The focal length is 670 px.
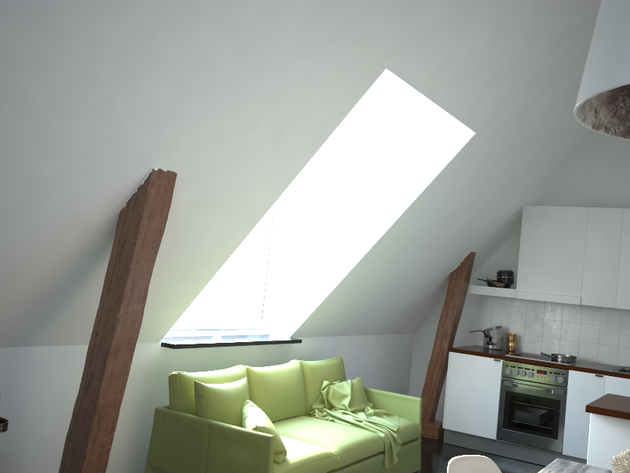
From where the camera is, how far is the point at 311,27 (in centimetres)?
299

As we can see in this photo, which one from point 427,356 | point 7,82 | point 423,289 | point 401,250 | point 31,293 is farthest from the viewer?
point 427,356

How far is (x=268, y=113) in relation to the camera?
10.6 ft

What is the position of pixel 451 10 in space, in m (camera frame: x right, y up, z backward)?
(0.71, 1.19, -3.51)

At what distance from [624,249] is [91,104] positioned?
502 centimetres

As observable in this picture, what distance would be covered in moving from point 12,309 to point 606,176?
18.2 ft

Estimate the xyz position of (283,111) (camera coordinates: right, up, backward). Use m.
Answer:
(-0.15, 0.61, -3.30)

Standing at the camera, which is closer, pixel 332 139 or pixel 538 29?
pixel 538 29

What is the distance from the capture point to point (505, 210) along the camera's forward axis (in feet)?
20.8

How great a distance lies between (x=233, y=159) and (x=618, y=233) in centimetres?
416

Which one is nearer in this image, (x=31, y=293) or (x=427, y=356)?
(x=31, y=293)

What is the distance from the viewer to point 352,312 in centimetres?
584

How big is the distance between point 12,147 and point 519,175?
14.7ft

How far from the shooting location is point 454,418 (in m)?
6.36

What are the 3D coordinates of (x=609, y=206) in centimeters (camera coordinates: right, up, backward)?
(288, 30, -653)

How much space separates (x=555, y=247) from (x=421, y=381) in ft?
6.99

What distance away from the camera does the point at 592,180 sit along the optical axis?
21.8ft

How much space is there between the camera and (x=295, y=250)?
5.46m

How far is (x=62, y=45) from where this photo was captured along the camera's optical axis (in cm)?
232

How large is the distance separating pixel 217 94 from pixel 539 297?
14.4ft

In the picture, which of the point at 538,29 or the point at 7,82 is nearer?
the point at 7,82

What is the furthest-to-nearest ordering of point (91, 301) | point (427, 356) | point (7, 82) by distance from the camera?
point (427, 356), point (91, 301), point (7, 82)

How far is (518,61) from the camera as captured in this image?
4361 mm
